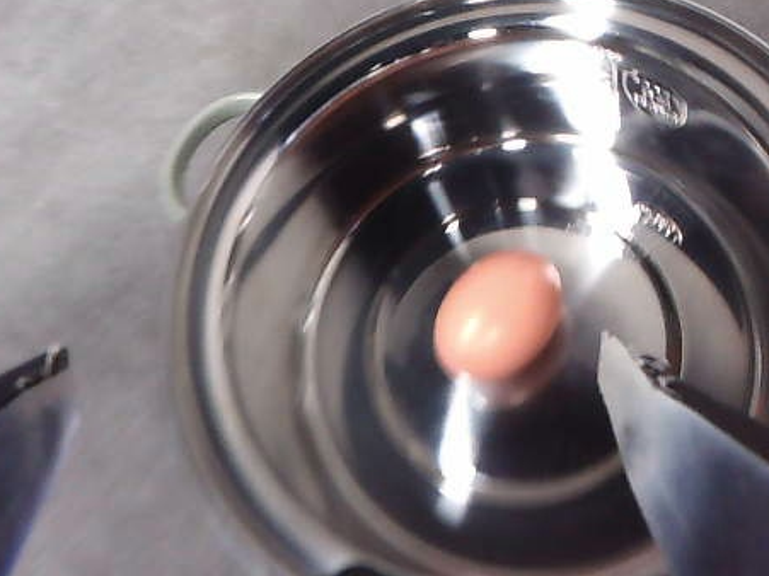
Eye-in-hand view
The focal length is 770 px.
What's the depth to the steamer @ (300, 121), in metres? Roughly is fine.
0.32 m
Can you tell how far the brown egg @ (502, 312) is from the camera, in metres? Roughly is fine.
0.30 m
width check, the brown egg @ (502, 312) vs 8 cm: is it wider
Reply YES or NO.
NO
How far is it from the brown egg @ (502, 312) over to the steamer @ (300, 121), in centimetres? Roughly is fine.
11 cm
